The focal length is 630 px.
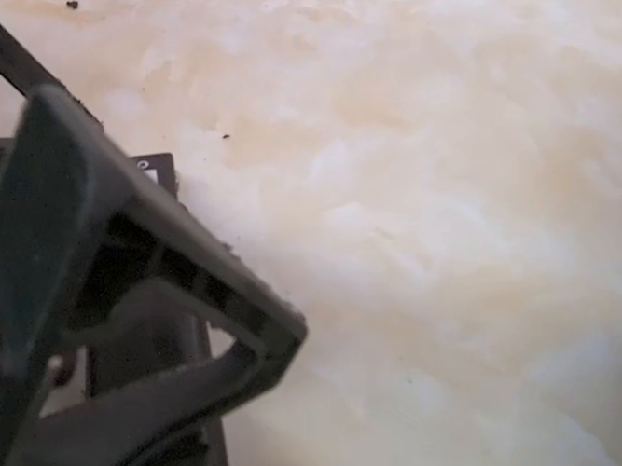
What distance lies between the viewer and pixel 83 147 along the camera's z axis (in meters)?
0.06

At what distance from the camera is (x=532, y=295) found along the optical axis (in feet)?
0.65

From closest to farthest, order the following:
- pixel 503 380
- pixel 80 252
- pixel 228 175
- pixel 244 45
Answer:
pixel 80 252 → pixel 503 380 → pixel 228 175 → pixel 244 45

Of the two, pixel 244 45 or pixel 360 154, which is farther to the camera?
pixel 244 45

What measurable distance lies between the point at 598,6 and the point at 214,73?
0.15 meters

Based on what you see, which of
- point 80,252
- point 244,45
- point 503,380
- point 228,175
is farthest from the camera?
point 244,45

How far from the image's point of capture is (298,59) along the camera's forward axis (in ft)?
0.81

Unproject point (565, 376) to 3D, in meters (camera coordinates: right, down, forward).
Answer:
(0.058, 0.033, 0.185)

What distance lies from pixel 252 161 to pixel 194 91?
39 mm

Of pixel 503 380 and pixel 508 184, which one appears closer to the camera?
pixel 503 380

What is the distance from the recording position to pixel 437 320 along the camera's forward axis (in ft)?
0.62

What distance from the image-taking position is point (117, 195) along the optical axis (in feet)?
0.20

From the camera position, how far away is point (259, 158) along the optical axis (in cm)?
21.6

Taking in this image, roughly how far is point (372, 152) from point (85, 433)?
0.15 m

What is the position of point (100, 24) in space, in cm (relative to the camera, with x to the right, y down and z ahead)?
(-8.8, -8.3, 25.0)

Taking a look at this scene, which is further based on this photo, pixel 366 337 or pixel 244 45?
pixel 244 45

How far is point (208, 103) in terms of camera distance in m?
0.23

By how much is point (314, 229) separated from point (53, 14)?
0.15 metres

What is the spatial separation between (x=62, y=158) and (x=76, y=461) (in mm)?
53

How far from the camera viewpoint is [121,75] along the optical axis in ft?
0.76

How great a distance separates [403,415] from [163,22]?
168 millimetres

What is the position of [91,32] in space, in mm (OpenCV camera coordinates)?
(-91, -79, 246)

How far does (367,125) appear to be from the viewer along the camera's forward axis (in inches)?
9.00
